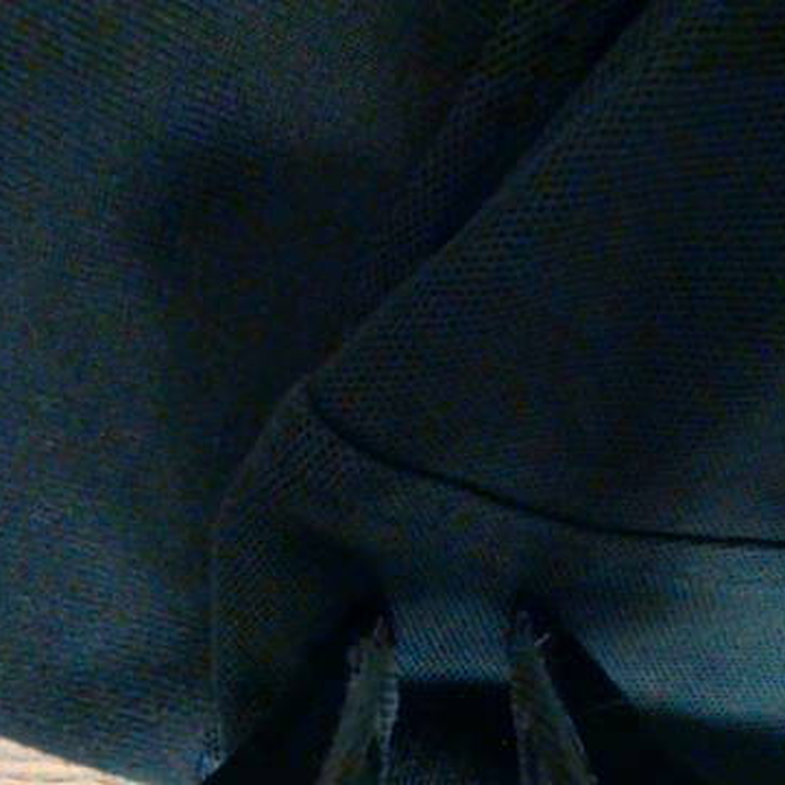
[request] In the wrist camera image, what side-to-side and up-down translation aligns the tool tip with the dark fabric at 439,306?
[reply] left: 0.1 centimeters / up: 4.4 centimeters
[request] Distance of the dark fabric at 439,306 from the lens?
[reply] 8.4 centimeters
